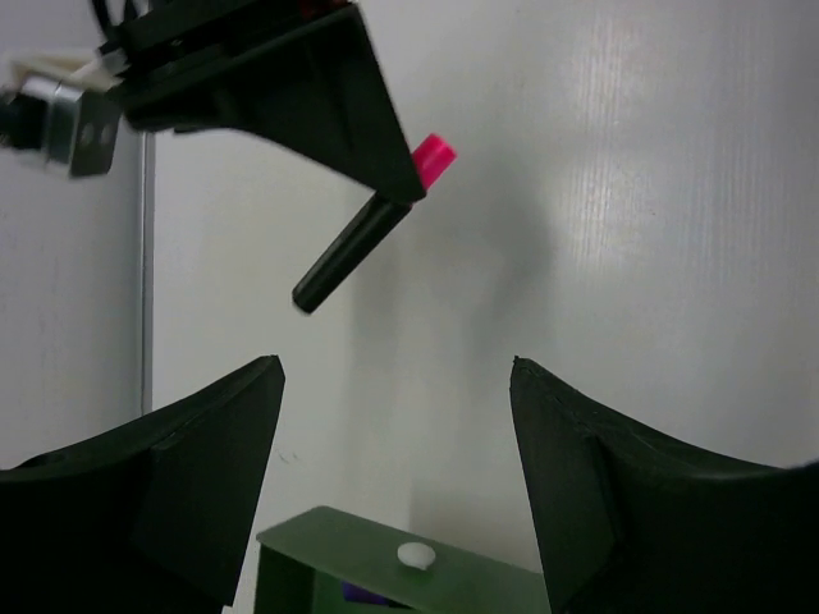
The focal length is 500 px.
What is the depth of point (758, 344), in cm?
35.4
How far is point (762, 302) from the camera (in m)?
0.353
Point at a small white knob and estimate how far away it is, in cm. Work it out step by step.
Position in the image: (416, 555)
Opposite edges: (398, 550), (434, 560)
Size in pixels = √((434 - 398)² + (560 - 550)²) = 37 px
True size ≈ 2.2 cm
Distance from the camera = focal length × true size / size in pixels = 500 × 2.2 / 37 = 29.7 cm
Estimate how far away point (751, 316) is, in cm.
35.5
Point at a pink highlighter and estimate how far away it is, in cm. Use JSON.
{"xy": [379, 216], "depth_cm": 23.5}
